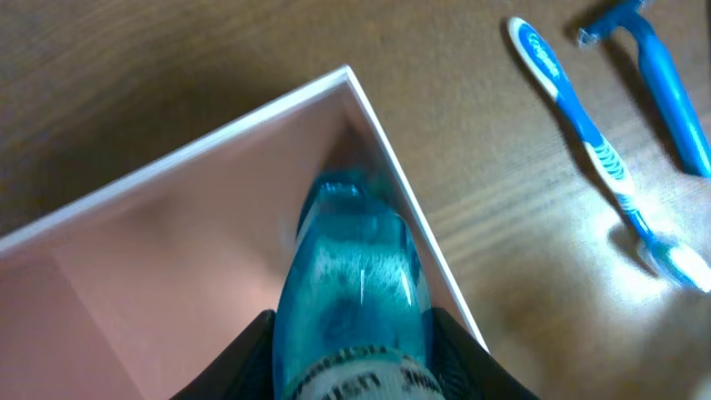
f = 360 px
vertical offset of the blue razor near (x=658, y=70) from the tool axis in the tool frame?
5.1cm up in the wrist view.
Is the blue toothbrush near (x=678, y=262) located on the left relative to the gripper in this image?
no
Please report the distance between the lens and the blue toothbrush near (x=678, y=262).
Maybe 20.2cm.
Relative to the hand, does the blue razor near (x=658, y=70) fall on the left or right?
Right for the blue razor near (x=658, y=70).
